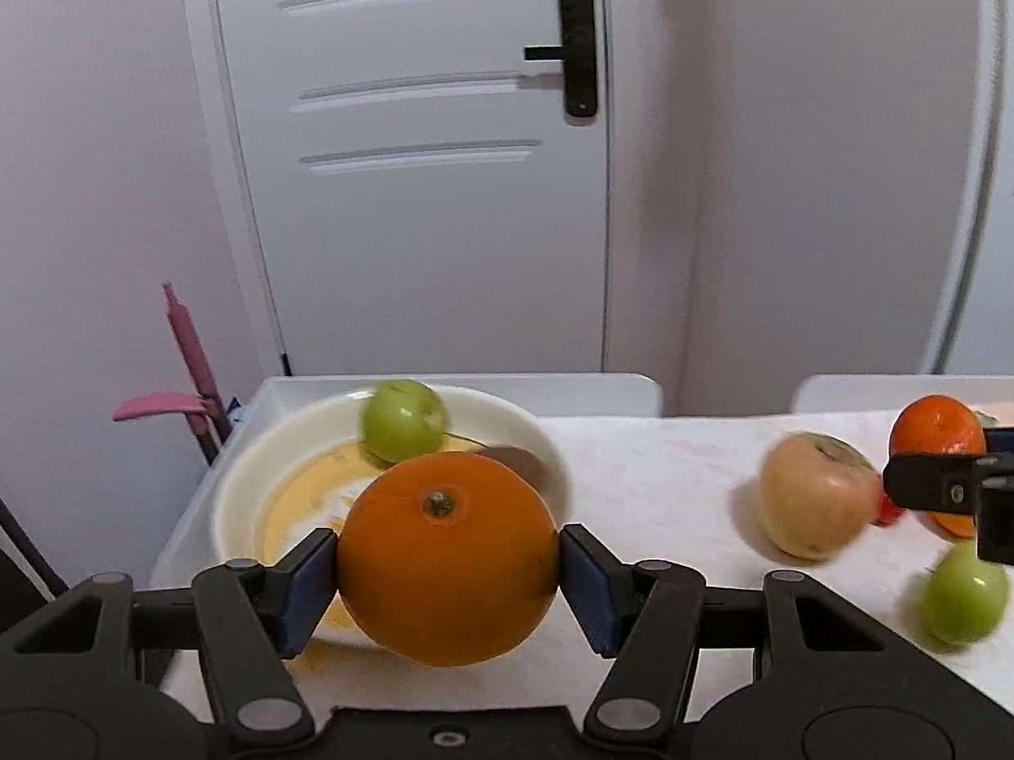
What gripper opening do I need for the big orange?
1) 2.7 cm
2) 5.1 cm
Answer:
2)
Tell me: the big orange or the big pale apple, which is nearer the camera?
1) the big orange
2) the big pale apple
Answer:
1)
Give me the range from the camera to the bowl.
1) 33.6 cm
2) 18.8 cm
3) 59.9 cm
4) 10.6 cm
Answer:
1)
